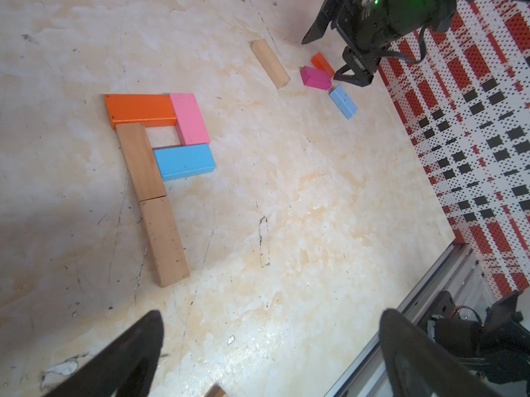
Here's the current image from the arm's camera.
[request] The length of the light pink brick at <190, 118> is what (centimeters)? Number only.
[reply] 6.1
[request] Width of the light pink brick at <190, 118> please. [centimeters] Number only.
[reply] 3.0
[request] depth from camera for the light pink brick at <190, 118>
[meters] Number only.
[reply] 0.252
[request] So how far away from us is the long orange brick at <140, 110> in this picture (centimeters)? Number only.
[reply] 22.6
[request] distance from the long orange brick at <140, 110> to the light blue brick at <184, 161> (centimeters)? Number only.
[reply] 6.4
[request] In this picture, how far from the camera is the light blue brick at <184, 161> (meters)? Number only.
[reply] 0.234
